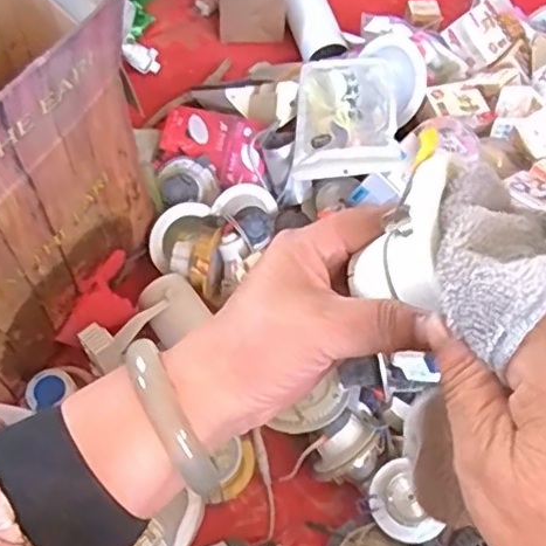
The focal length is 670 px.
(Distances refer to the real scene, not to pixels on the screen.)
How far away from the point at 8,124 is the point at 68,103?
7.4 cm

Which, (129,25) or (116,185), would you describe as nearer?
(116,185)

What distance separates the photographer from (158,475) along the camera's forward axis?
286mm

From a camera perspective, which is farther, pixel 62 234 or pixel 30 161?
pixel 62 234

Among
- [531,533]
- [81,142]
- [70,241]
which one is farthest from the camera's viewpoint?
[70,241]

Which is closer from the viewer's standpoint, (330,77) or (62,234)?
(62,234)

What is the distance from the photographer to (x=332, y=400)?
77.4 centimetres

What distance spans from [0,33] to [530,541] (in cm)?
76.9

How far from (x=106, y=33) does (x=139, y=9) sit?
640 mm

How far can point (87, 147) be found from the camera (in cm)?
66.1

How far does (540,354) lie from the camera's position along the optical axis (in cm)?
21.2

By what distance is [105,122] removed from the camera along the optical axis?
0.67m

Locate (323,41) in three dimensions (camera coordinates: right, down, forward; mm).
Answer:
(84, -387, 1113)

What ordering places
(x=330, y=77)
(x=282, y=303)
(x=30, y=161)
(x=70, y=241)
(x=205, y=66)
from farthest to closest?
(x=205, y=66) > (x=330, y=77) > (x=70, y=241) > (x=30, y=161) > (x=282, y=303)

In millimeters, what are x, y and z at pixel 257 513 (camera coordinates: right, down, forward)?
(-18, 282, 790)

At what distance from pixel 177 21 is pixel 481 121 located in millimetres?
577

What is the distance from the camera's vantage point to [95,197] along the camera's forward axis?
726mm

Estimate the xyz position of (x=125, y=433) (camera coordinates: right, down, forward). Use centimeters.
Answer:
(-6.2, 6.7, 28.4)

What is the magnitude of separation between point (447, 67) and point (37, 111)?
0.69 meters

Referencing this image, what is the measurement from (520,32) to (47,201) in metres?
0.82

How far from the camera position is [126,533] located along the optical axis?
29.8 centimetres

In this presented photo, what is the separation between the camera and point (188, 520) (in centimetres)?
74.6

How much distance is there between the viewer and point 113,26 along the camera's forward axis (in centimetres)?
59.4
